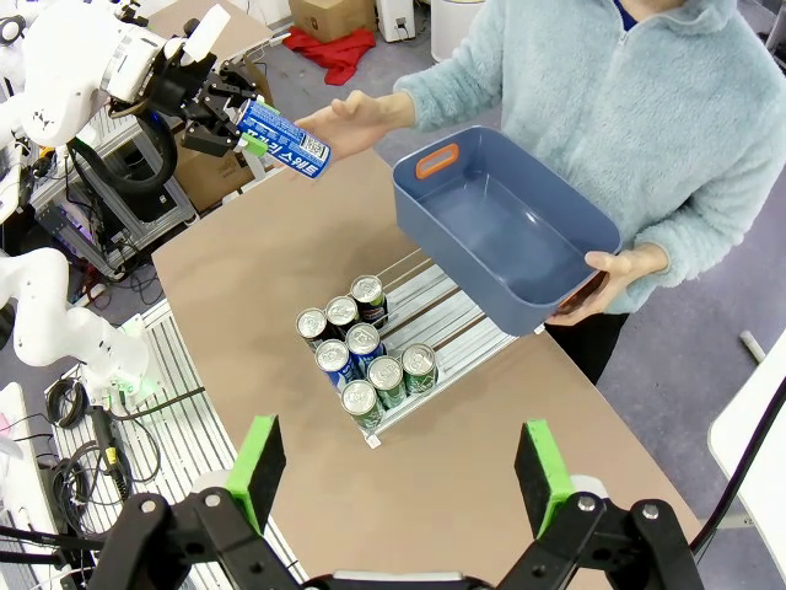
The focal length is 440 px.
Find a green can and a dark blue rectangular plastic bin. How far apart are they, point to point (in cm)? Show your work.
Green can: at (419, 359), depth ≈ 64.5 cm
Dark blue rectangular plastic bin: at (509, 230), depth ≈ 61.4 cm
Gap in the image plane ≈ 22.7 cm
Depth gap = 64.5 - 61.4 = 3.1 cm
Straight-line distance = √(gap in the image plane² + depth gap²) = √(22.7² + 3.1²) = 22.9 cm
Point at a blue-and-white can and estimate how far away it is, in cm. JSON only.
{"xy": [292, 146], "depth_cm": 51.9}
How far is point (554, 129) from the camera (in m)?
0.60
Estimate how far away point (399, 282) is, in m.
0.86
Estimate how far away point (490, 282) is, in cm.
50.8
